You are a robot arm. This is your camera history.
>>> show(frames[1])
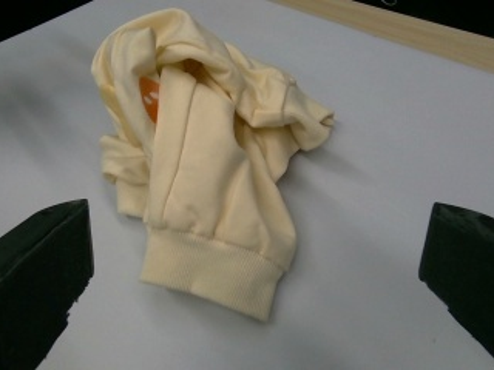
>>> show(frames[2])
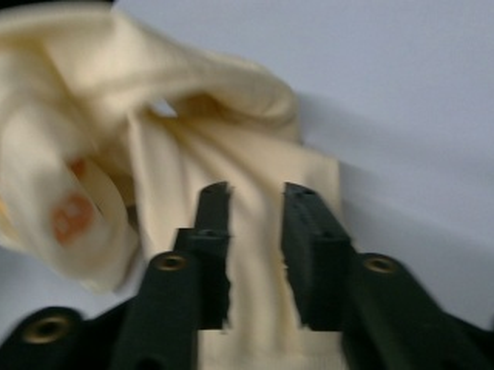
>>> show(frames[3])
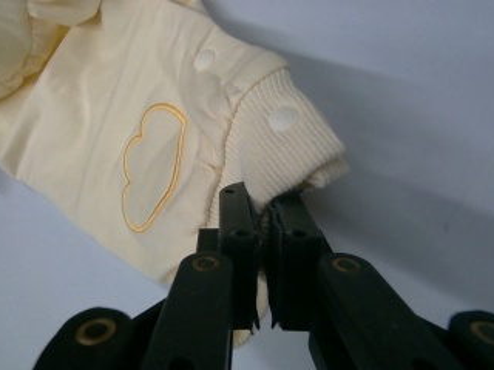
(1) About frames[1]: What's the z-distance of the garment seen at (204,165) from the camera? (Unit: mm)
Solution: 196
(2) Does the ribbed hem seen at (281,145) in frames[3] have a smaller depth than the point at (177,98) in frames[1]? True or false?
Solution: True
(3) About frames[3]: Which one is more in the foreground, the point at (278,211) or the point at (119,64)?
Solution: point at (278,211)
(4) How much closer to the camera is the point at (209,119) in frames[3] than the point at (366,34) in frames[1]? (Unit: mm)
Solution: 239
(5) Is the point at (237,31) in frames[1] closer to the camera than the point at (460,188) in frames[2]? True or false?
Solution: False
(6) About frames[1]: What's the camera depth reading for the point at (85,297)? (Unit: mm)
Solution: 212
